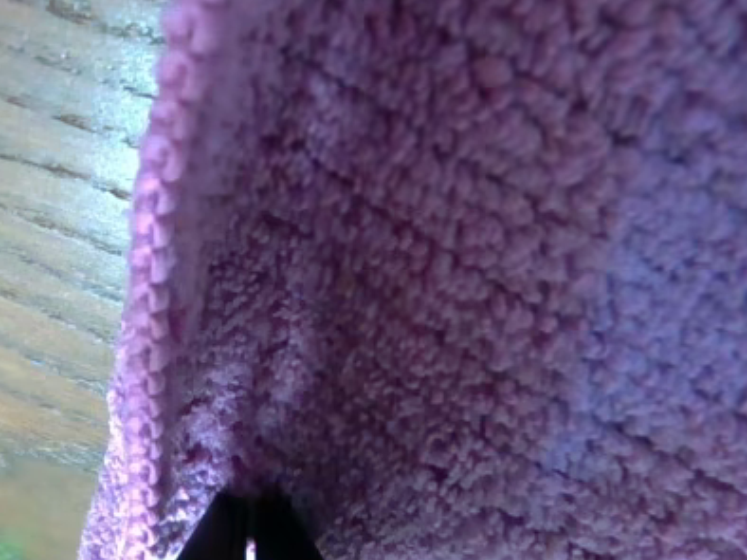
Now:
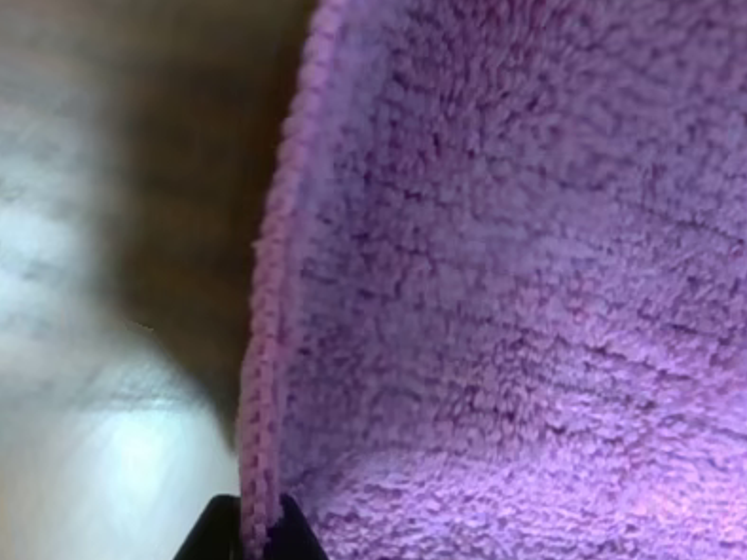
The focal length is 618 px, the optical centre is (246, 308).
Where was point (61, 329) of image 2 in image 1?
[66, 410]
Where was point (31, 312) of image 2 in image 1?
[37, 392]
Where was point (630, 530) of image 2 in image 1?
out of view
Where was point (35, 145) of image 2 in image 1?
[18, 258]
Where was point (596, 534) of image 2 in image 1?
out of view
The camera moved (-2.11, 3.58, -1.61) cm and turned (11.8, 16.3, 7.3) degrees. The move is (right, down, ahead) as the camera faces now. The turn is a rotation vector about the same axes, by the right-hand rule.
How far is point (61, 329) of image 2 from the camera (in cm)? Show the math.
Same point in image 1: (66, 410)
Lens distortion: small
Without the rotation = (66, 410) rotated by (-11.8, -16.3, -7.3) degrees = (-142, 613)
Disparity in y = 613 - 329 = 284 px
Pixels from centre = 613 - 308 = 305 px
Depth = (focal length * move down - pixels from centre * move ahead) / disparity = (618 * 3.58 - 305 * (-1.61)) / 284 = (2212.44 - (-491.05)) / 284 = 2703.49 / 284 = 9.5 cm
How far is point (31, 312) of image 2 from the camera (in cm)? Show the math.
Same point in image 1: (37, 392)
Lens distortion: small
Without the rotation = (37, 392) rotated by (-11.8, -16.3, -7.3) degrees = (-183, 598)
Disparity in y = 598 - 312 = 286 px
Pixels from centre = 598 - 308 = 290 px
Depth = (focal length * move down - pixels from centre * move ahead) / disparity = (618 * 3.58 - 290 * (-1.61)) / 286 = (2212.44 - (-466.9)) / 286 = 2679.34 / 286 = 9.4 cm
